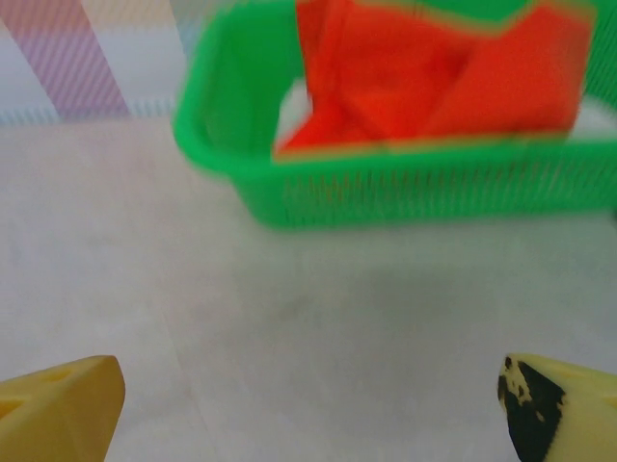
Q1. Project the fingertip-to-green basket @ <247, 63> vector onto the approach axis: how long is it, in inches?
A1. about 13.1 inches

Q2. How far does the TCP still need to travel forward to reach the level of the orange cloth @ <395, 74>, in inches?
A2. about 8.8 inches

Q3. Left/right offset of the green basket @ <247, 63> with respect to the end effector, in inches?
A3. left: 2.3 inches

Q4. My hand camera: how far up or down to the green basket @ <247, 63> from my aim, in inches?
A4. up: 2.3 inches

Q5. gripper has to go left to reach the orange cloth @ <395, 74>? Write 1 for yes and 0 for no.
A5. 0

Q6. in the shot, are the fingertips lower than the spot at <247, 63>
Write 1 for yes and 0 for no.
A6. 1

